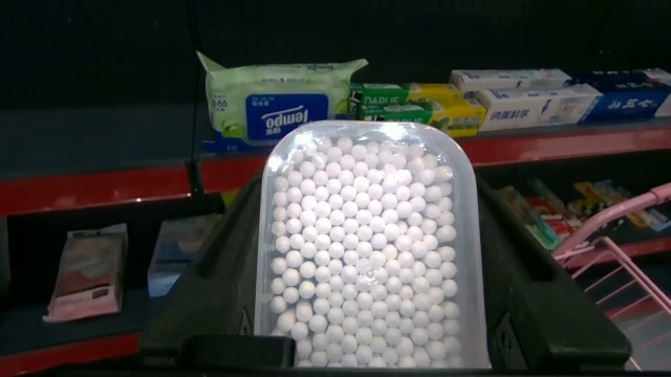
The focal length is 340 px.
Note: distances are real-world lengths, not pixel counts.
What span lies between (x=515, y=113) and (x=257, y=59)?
0.462 m

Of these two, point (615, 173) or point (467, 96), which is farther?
point (615, 173)

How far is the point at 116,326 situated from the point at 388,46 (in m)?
0.780

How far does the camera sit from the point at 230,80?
372 mm

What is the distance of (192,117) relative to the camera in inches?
19.30

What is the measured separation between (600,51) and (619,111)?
43.2cm

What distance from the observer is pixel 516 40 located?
787 mm

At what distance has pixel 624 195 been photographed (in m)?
1.055

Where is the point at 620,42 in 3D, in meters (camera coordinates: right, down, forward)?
(0.750, -0.378, 0.881)

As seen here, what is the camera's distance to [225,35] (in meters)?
0.619

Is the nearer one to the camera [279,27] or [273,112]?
[273,112]

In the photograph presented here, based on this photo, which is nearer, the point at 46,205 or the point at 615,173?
the point at 46,205

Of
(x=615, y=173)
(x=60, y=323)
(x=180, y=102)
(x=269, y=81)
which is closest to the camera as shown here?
(x=269, y=81)

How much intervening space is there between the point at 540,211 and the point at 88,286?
112.8 cm

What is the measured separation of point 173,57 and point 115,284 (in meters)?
0.460

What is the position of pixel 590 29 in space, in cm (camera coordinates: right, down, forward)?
(63.4, -38.6, 82.7)

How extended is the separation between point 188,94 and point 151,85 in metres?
0.132

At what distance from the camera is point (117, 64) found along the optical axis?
0.599 m

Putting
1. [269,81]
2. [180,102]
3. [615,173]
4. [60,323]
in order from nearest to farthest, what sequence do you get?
1. [269,81]
2. [180,102]
3. [60,323]
4. [615,173]

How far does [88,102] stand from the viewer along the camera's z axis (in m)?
0.497

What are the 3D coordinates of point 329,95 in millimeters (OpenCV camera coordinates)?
(-1, -108, 402)

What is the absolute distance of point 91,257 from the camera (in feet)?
2.395

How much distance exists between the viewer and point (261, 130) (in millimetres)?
407
